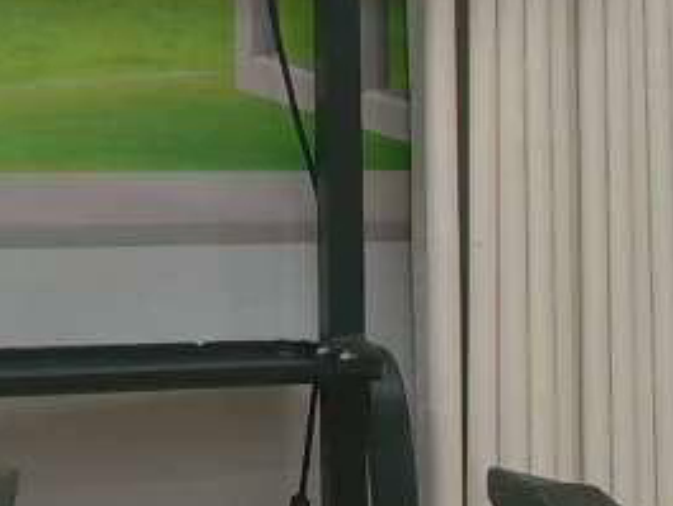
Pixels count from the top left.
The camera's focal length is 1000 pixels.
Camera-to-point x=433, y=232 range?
The estimated depth of point x=433, y=232 from the camera is 107 cm.
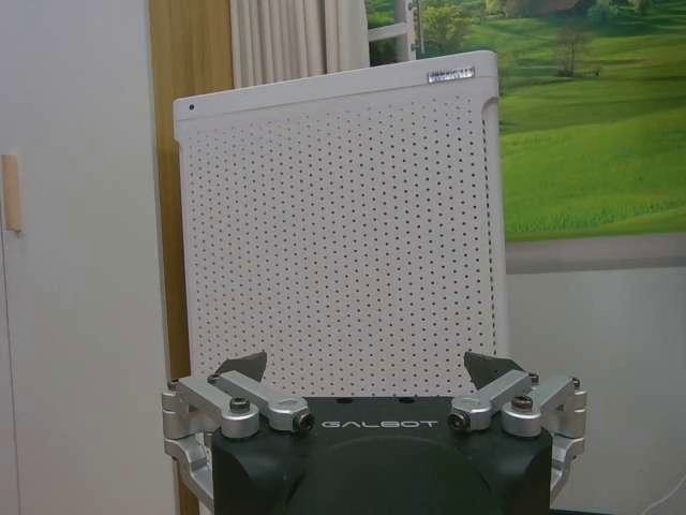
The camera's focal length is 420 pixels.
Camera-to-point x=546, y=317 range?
The estimated depth of point x=546, y=317 from the camera is 109 cm.
